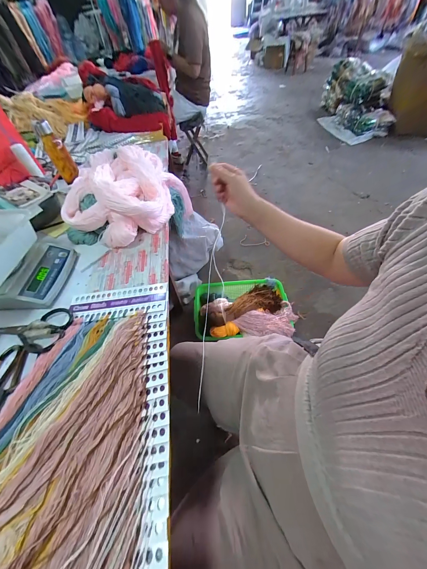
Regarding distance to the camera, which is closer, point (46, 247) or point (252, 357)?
point (252, 357)

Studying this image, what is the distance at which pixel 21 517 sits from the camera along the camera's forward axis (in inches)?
11.78

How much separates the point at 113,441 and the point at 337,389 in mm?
347

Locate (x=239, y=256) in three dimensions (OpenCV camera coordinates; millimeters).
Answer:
(173, -188, 1487)

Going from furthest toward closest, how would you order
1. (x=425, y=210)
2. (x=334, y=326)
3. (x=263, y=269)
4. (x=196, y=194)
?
1. (x=196, y=194)
2. (x=263, y=269)
3. (x=334, y=326)
4. (x=425, y=210)

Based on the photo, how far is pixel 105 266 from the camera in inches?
24.52

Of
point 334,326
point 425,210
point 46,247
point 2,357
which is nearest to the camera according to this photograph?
point 425,210

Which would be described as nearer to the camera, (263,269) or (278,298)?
(278,298)

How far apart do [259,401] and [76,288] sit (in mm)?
522

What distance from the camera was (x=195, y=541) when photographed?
414 millimetres

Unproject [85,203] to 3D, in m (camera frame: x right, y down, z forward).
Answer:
(-0.383, -0.242, 0.663)

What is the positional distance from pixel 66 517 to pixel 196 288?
96.4 cm

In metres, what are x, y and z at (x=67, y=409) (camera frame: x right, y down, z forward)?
(-0.249, 0.213, 0.379)

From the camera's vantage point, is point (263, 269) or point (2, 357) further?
point (263, 269)

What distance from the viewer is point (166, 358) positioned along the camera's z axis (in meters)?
0.44

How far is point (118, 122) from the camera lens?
1184mm

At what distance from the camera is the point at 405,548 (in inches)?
6.77

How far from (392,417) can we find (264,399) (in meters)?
0.26

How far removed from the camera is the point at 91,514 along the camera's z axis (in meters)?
0.31

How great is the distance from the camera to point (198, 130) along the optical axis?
202.4cm

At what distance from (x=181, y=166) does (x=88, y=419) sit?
94.56 inches

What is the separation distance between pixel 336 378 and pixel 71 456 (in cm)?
40.6

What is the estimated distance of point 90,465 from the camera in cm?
33.9
